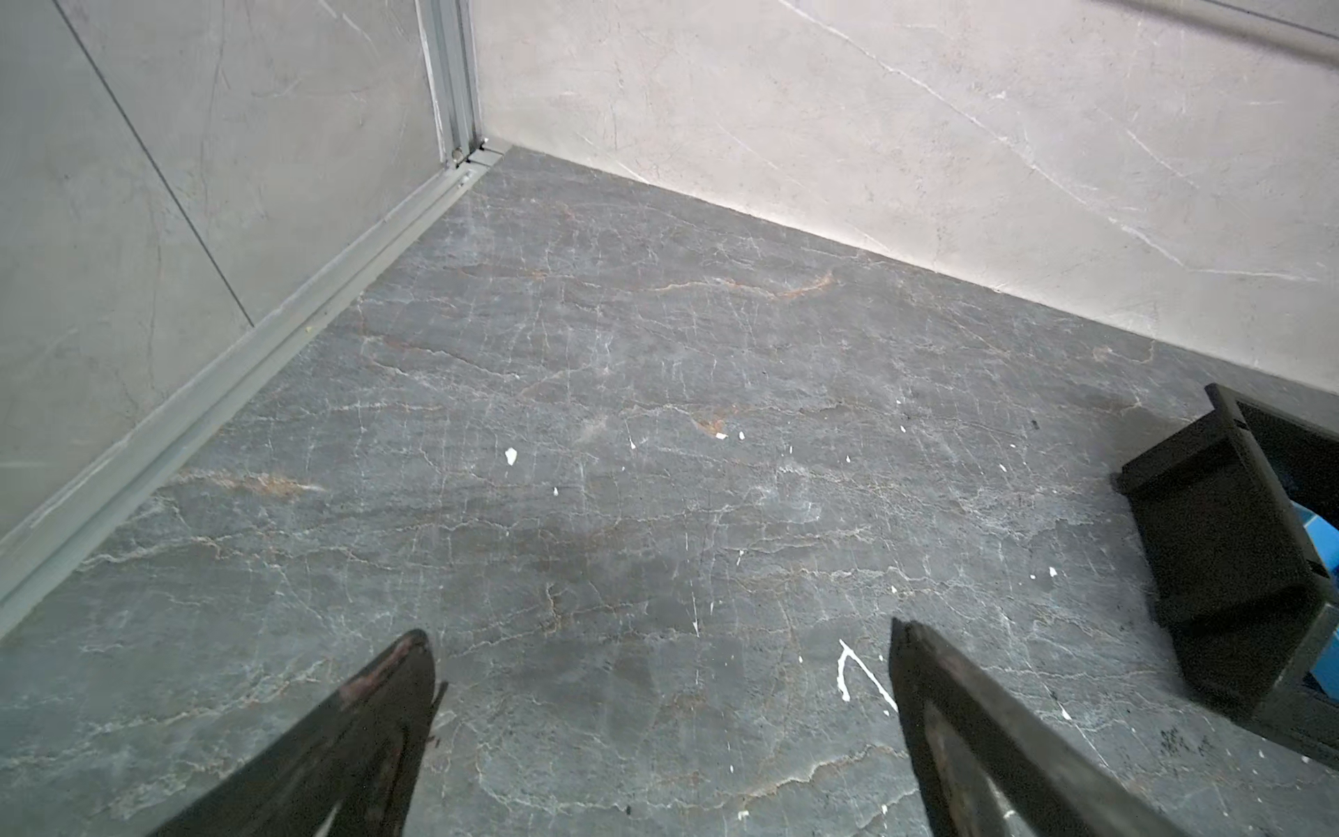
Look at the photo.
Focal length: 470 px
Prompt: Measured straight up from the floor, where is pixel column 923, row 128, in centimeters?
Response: 10.1

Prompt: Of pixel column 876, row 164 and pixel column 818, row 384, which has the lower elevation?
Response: pixel column 818, row 384

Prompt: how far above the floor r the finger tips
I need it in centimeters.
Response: 13.7

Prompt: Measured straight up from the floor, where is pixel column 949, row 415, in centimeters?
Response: 0.0

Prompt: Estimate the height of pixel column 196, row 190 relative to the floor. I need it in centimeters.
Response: 4.7

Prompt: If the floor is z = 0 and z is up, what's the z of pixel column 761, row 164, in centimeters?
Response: 3.5

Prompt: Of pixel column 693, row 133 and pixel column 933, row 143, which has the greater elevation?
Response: pixel column 933, row 143

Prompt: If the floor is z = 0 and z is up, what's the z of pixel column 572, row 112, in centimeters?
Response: 3.1

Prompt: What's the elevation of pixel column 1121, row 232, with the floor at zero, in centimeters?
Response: 6.7

